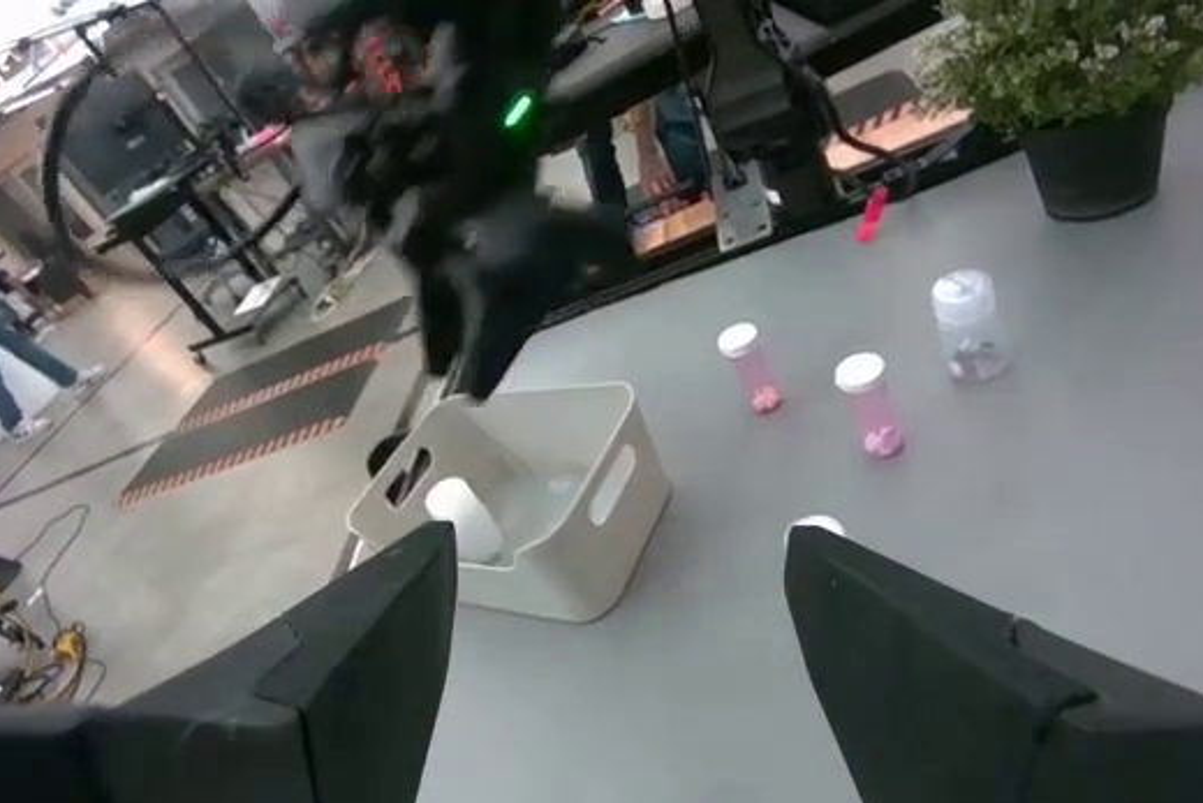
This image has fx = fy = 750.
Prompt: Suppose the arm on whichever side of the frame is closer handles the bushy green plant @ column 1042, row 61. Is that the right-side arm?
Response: yes

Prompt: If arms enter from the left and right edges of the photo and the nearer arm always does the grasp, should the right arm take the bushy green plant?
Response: yes

